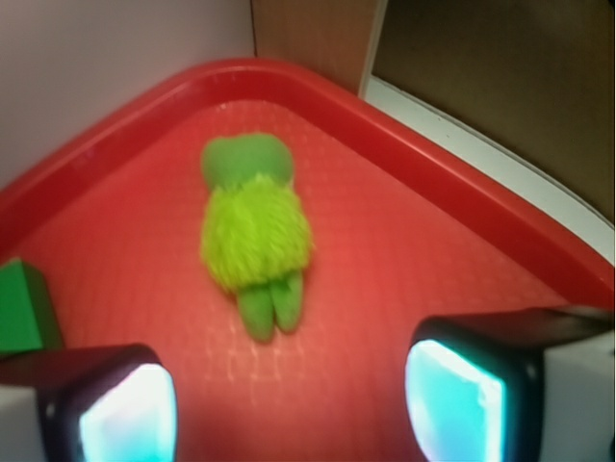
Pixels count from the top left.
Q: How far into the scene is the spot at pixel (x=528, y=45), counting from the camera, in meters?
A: About 0.128 m
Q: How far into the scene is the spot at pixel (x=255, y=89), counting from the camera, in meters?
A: About 0.172 m
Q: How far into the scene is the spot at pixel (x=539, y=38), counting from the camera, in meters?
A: About 0.123 m
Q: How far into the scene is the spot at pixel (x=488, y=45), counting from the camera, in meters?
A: About 0.141 m
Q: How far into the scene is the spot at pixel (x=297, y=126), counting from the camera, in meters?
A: About 0.168 m
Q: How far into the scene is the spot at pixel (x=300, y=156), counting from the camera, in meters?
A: About 0.159 m
